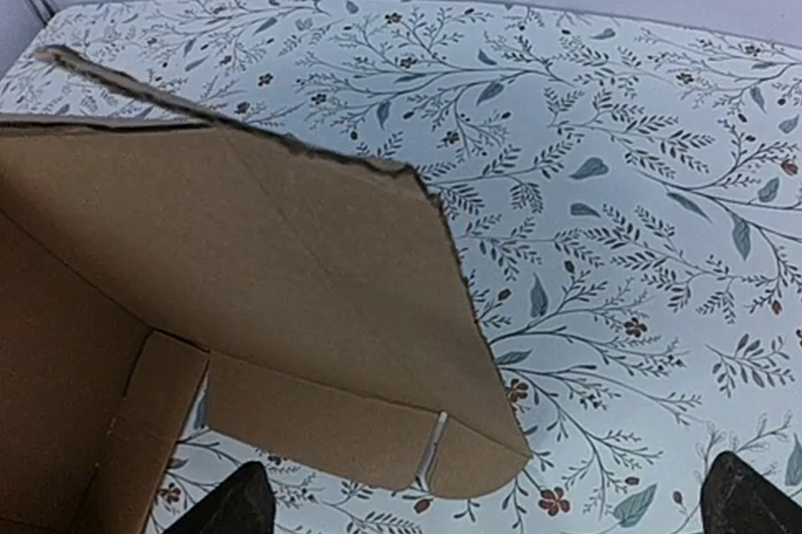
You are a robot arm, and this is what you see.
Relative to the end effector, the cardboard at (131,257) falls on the left.
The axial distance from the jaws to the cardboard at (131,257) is 13 cm.
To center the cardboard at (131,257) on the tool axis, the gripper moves 16 cm to the left and 3 cm down.
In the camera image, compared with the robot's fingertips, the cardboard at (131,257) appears higher.
